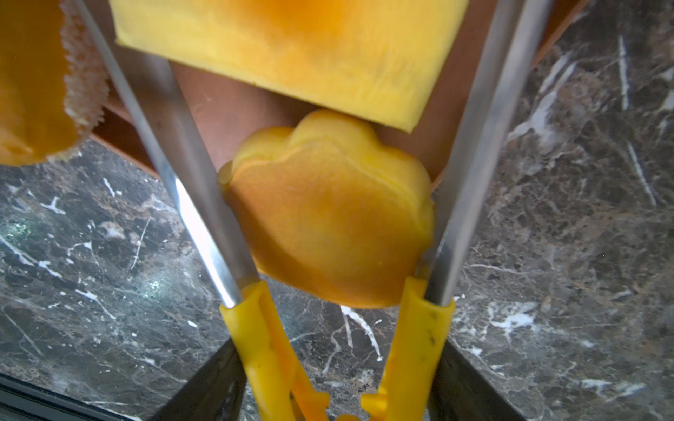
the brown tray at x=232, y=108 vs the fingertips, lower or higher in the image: higher
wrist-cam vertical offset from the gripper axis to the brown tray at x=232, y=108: up by 7.7 cm
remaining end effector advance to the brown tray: 5.9 cm
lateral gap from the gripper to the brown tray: left by 5.1 cm
